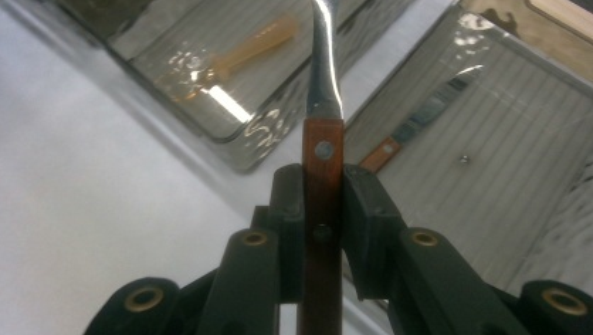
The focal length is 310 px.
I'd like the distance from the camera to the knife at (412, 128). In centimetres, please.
24.9 cm.
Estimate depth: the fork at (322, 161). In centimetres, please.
8.7 cm.
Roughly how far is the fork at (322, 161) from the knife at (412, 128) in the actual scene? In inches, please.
7.3 in.
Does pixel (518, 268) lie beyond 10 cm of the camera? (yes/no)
Yes.
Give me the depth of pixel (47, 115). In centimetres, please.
25.2 cm.
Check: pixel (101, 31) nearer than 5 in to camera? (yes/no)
No.
